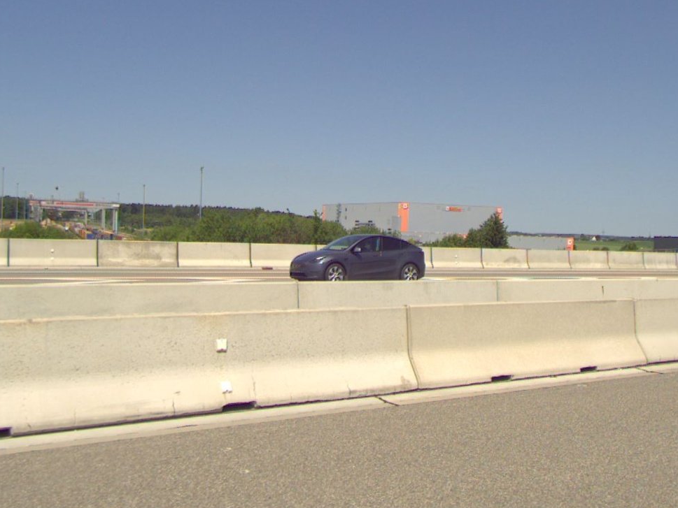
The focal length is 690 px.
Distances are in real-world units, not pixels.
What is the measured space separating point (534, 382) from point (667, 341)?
3125mm

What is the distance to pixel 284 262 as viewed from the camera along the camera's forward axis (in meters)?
33.2

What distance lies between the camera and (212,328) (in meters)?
6.04

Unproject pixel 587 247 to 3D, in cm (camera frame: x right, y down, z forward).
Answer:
(1558, -44, 4425)

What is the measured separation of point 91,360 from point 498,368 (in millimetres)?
4406

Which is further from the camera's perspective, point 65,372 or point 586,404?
point 586,404

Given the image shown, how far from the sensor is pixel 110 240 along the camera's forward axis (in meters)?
29.4

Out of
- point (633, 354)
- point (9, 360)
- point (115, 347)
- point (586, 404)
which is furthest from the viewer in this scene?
point (633, 354)

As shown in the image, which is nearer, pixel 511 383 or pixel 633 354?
pixel 511 383

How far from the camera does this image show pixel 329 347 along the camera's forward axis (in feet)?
22.0

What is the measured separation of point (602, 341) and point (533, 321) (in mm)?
1175

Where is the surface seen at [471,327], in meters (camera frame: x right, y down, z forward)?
(1.47, 0.78, 7.74)

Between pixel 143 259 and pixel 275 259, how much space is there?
644 cm

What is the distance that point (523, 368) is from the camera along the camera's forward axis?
7.88 metres

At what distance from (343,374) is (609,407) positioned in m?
2.43

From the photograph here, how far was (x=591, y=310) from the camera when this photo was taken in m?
8.84

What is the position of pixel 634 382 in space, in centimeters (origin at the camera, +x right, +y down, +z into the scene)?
(317, 133, 760)

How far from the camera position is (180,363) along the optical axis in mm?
5849

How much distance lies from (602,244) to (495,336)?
40.1 m

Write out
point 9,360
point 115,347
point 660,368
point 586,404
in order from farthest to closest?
point 660,368 → point 586,404 → point 115,347 → point 9,360

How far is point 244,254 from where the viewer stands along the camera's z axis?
3250cm

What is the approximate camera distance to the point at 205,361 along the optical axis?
6.01 m

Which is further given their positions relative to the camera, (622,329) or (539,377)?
(622,329)
